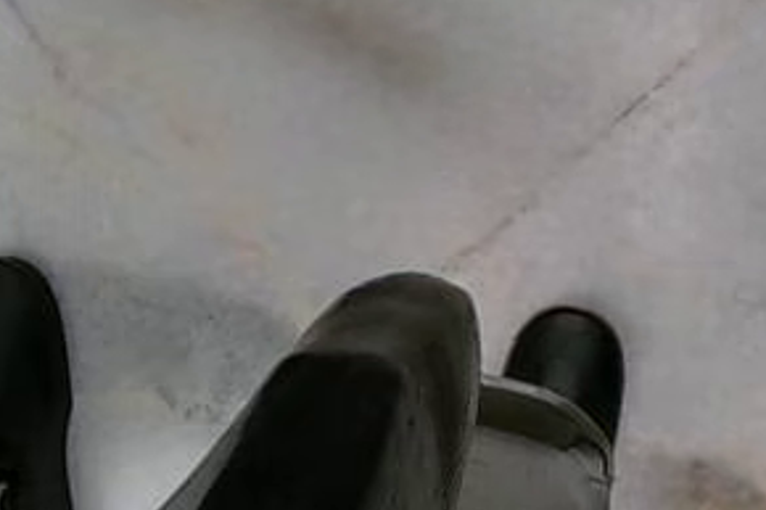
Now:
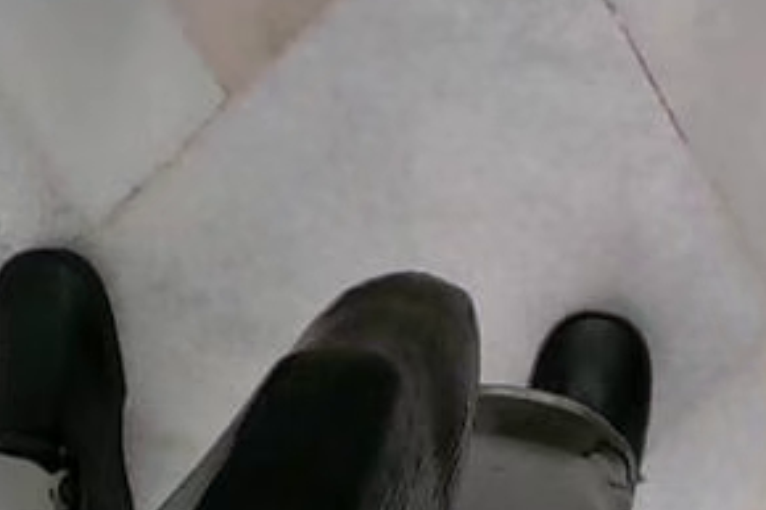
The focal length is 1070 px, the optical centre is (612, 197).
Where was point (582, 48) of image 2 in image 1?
out of view
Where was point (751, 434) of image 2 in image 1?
out of view
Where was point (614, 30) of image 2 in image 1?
out of view
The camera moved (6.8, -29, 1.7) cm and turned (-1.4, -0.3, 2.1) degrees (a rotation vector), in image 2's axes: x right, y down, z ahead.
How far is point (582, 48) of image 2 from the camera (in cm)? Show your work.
Match in image 1: out of view, so can't triangulate
Depth by eye ≈ 61.1 cm
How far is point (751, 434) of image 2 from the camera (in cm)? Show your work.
Match in image 1: out of view, so can't triangulate
Depth by eye ≈ 61.6 cm
